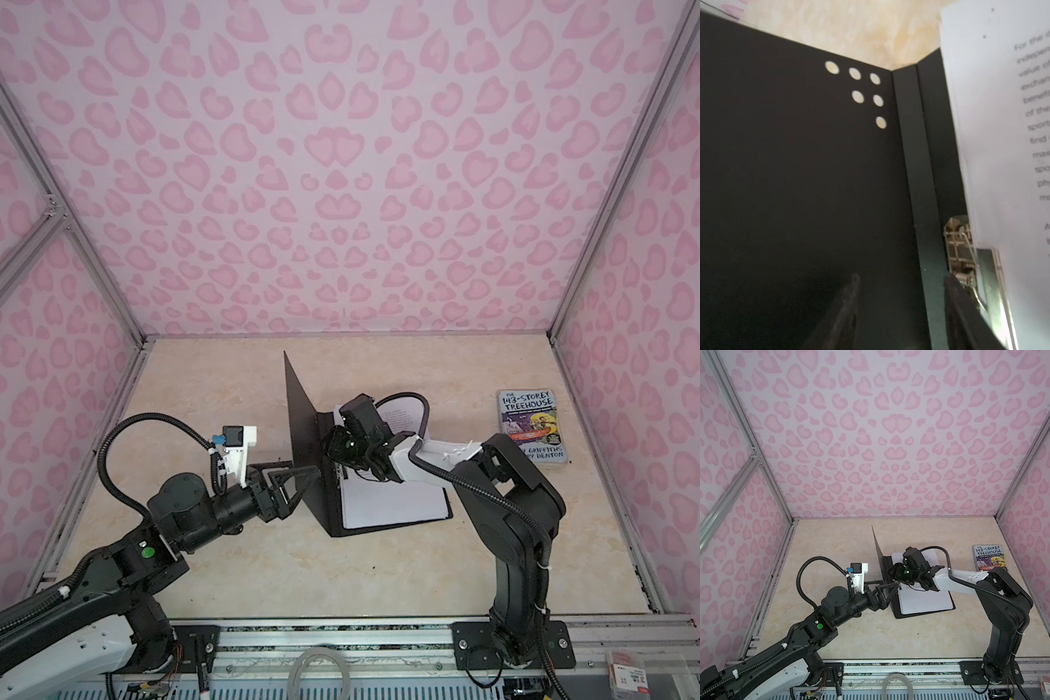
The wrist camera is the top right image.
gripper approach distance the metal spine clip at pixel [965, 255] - 26 millimetres.
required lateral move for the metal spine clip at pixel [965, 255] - Right.
